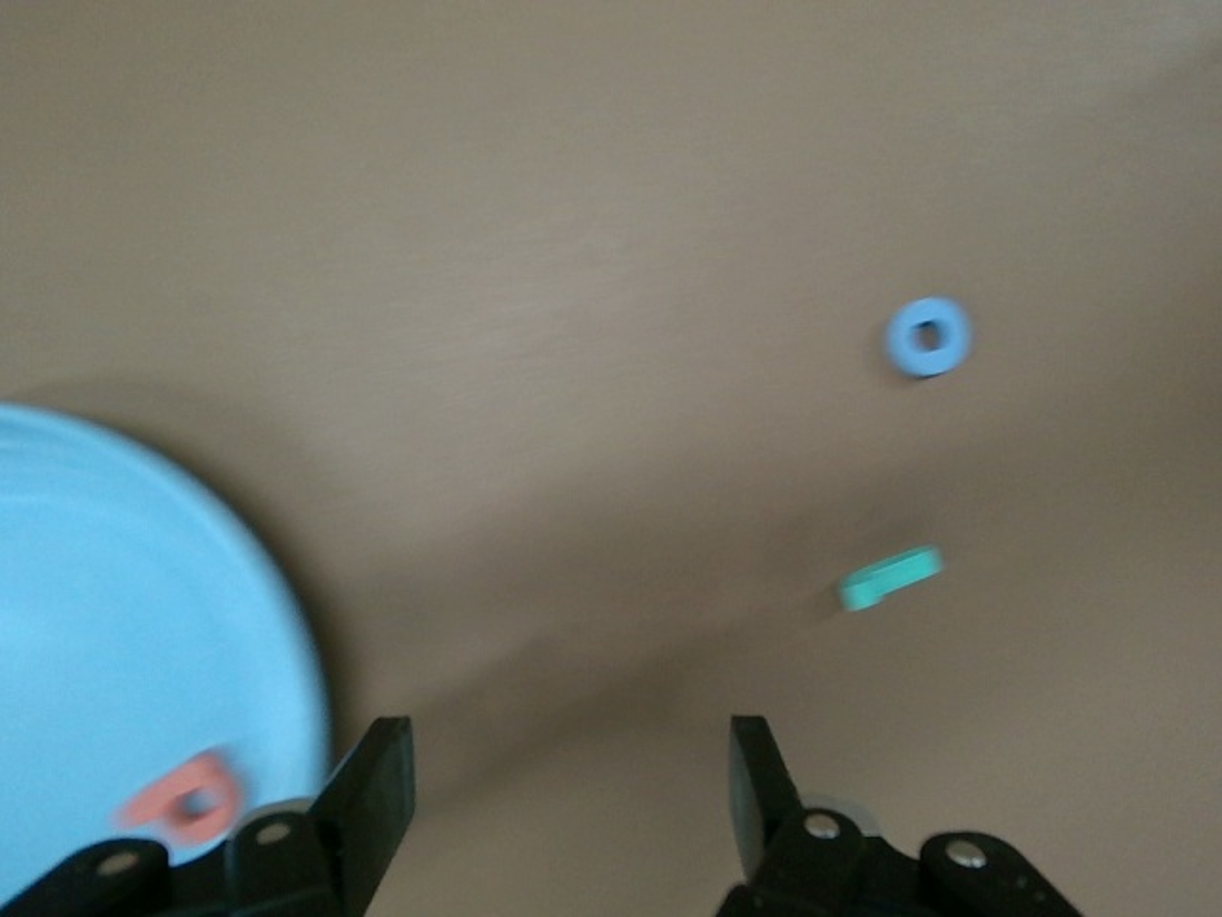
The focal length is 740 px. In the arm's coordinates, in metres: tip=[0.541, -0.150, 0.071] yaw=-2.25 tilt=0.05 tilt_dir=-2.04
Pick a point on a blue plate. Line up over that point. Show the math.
Blue plate: pixel (113, 633)
Where the gripper would land: (573, 638)
Gap right in the image ≈ -0.143 m
Gap up in the image ≈ 0.009 m
Image right, in the arm's axes = (cos(yaw), sin(yaw)) = (cos(-2.25), sin(-2.25)) = (-0.628, -0.778)
Image up, in the arm's axes = (-sin(yaw), cos(yaw)) = (0.778, -0.628)
Move = gap right × image right + gap up × image up = -0.143 × (-0.628, -0.778) + 0.009 × (0.778, -0.628) = (0.097, 0.106) m
Goal = tip + move = (0.541, -0.150) + (0.097, 0.106) = (0.638, -0.044) m
Length of the move = √(0.097² + 0.106²) = 0.144 m
Already lined up (within 0.02 m)? 0.144 ≥ 0.02, so no
